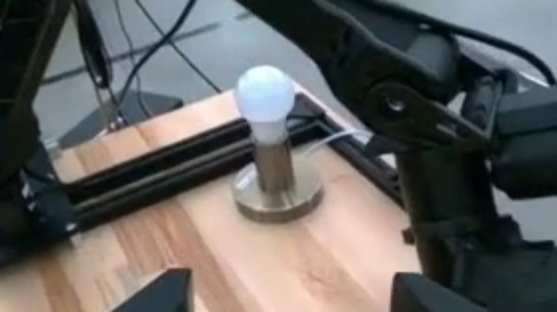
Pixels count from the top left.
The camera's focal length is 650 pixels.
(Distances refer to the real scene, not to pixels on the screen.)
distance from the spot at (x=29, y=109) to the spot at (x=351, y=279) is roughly 33.3 cm
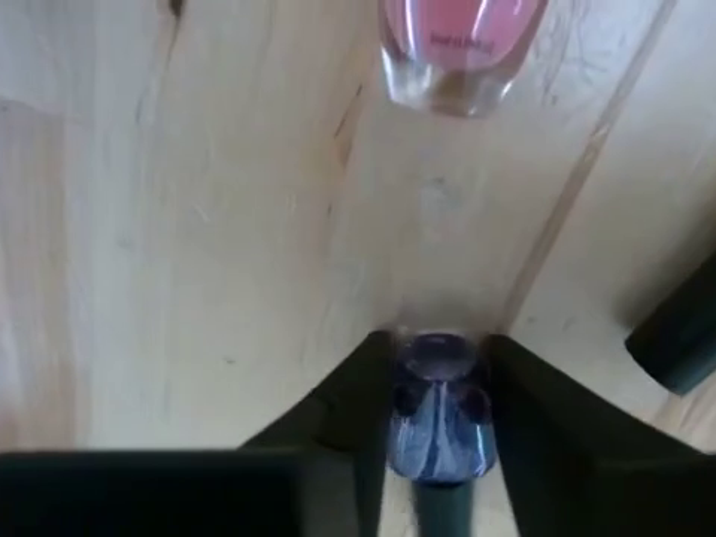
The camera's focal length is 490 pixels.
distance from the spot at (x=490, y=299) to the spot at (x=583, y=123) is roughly 3.6 cm
